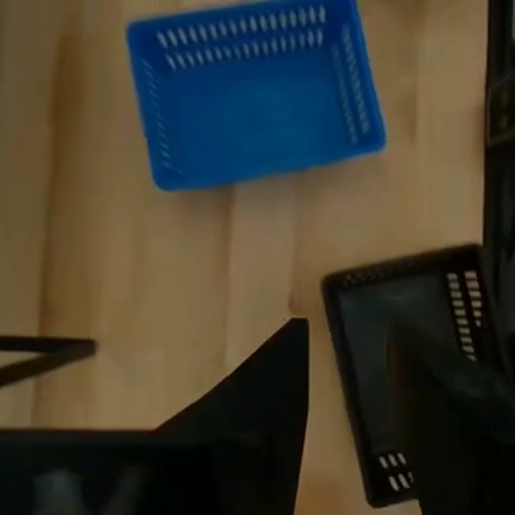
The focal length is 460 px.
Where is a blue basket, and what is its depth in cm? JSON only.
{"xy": [255, 89], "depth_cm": 36.0}
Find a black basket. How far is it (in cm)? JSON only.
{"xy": [368, 341], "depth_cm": 35.9}
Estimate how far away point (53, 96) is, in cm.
34.6
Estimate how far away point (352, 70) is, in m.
0.32
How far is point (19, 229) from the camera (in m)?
0.34
